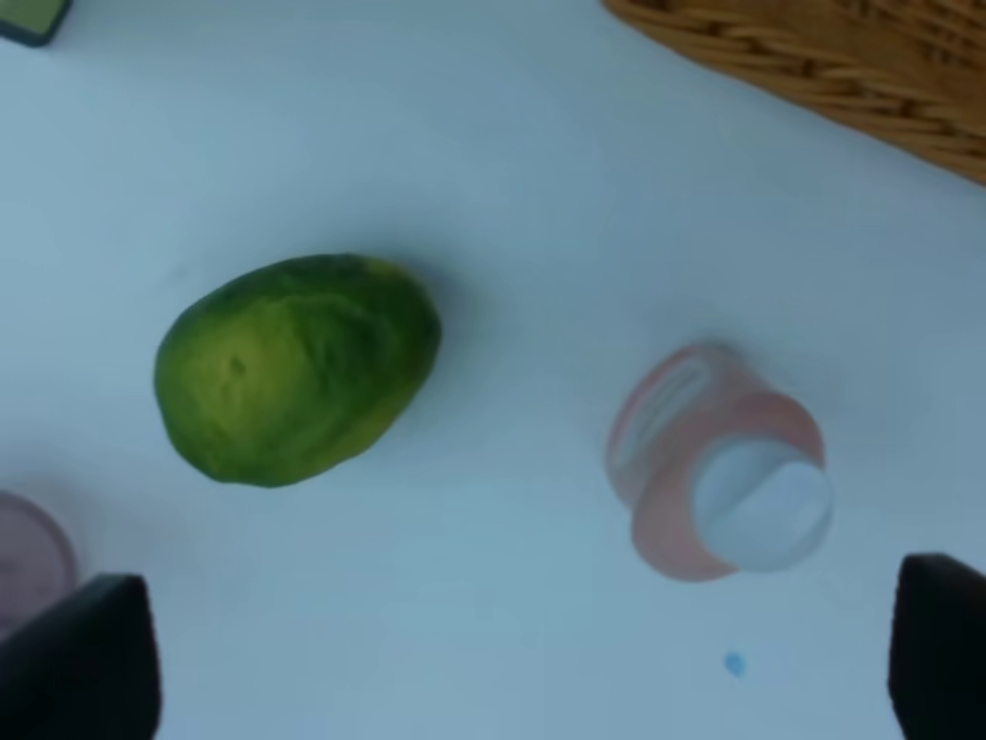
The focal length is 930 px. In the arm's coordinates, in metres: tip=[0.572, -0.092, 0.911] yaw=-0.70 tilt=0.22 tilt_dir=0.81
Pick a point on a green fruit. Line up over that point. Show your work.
Green fruit: pixel (291, 372)
Spot straight below the gripper: (497, 379)
Gap right in the picture ≈ -0.055 m
Gap up in the picture ≈ 0.010 m
Picture right, in the arm's axes = (cos(yaw), sin(yaw)) = (cos(-0.70), sin(-0.70)) = (0.765, -0.644)
Picture up, in the arm's axes = (-sin(yaw), cos(yaw)) = (0.644, 0.765)
Move = gap right × picture right + gap up × picture up = -0.055 × (0.765, -0.644) + 0.010 × (0.644, 0.765) = (-0.036, 0.043) m
Target = tip + move = (0.572, -0.092) + (-0.036, 0.043) = (0.536, -0.049) m
Length of the move = √((-0.036)² + 0.043²) = 0.056 m
Lined up before the move (within 0.02 m)? 0.056 ≥ 0.02, so no
